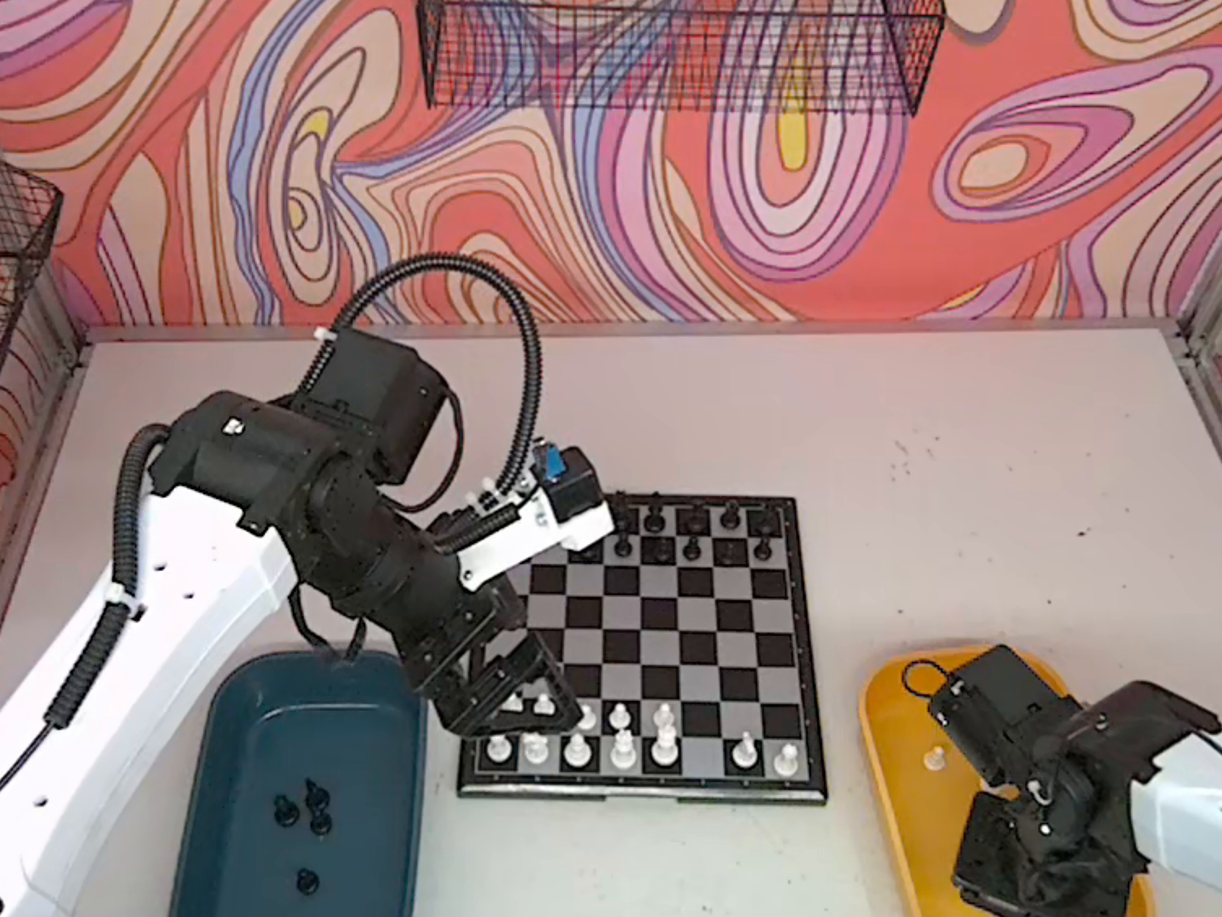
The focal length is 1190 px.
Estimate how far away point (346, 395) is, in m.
0.60
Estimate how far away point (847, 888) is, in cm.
87.8
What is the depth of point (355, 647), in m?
0.66
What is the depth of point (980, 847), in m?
0.77
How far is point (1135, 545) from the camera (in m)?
1.07
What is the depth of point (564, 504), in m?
0.65
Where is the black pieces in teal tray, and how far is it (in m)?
(314, 812), 0.890 m
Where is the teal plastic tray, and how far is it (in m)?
(296, 860), 0.887 m
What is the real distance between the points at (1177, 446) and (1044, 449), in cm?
13.6
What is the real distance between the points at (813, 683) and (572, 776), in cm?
21.2
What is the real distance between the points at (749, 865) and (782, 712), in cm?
12.0
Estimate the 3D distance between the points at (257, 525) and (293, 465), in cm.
3.2
